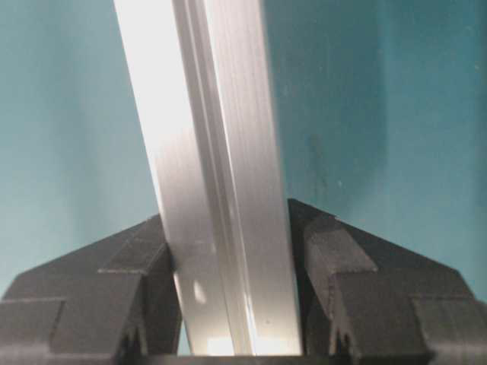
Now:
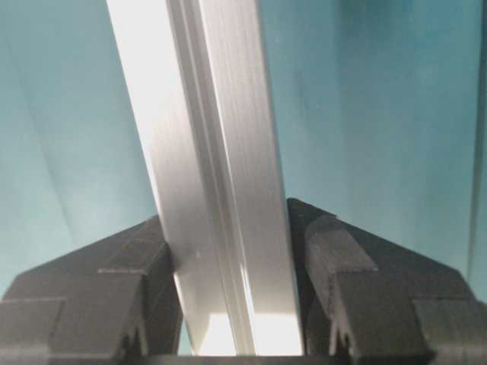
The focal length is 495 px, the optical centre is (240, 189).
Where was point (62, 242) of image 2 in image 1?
out of view
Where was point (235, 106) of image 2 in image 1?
moved
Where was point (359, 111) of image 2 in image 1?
[396, 193]
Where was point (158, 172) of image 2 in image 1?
moved
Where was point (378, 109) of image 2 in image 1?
[422, 192]
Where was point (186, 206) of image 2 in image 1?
moved
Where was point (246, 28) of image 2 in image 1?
moved
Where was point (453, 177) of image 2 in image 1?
out of view
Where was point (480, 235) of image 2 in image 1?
out of view
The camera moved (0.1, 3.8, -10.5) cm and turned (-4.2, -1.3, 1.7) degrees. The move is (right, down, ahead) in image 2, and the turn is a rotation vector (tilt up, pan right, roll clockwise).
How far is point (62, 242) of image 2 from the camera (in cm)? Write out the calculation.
Match in image 1: out of view, so can't triangulate
Depth by eye ≈ 43.2 cm
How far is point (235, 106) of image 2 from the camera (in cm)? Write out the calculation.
Match in image 1: it moved, so can't triangulate
Depth by eye ≈ 11.1 cm
